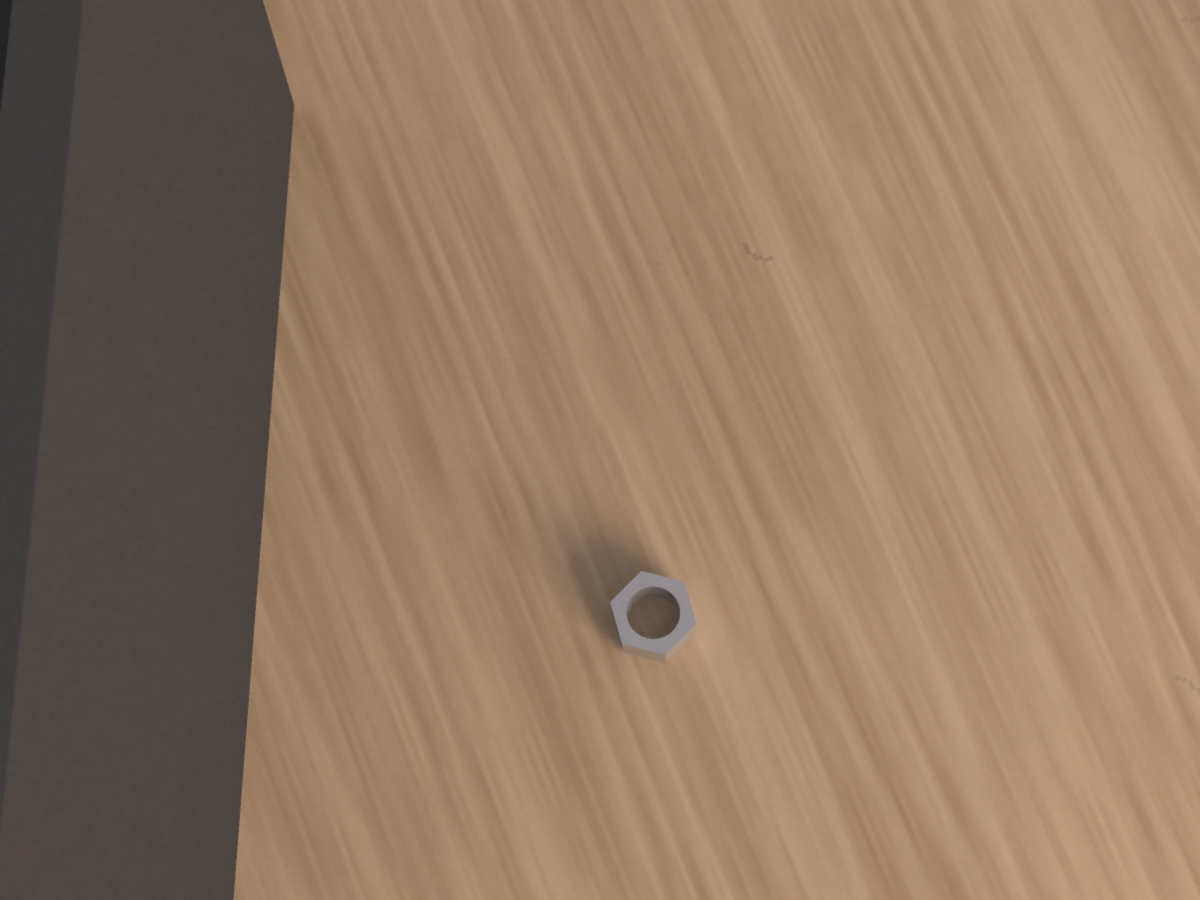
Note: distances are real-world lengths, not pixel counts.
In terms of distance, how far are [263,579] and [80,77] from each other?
169mm

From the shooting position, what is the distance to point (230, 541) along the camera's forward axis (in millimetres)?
459

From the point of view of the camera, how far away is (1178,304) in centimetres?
50.1

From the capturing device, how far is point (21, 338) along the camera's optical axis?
0.323 metres

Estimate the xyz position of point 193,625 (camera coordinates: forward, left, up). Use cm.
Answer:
(42.6, 6.0, -2.6)

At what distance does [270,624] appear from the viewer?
0.488 m

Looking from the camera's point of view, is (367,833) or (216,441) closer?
(216,441)

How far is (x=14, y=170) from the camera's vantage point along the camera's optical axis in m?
0.329

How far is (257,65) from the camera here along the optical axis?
470mm

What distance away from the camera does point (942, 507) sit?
492 mm

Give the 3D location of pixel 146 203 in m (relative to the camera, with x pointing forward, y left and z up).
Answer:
(0.378, 0.059, 0.032)

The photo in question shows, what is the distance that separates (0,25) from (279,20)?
66mm

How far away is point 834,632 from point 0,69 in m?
0.168

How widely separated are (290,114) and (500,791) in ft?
0.412

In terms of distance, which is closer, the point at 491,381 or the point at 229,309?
the point at 229,309

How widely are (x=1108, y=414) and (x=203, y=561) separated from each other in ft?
0.527

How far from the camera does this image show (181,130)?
0.402 meters

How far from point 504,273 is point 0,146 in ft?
0.599

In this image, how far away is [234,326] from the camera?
0.455m

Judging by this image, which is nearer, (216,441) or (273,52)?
(216,441)

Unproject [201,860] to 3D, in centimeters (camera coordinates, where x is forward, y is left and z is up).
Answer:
(44.1, 6.1, -6.2)
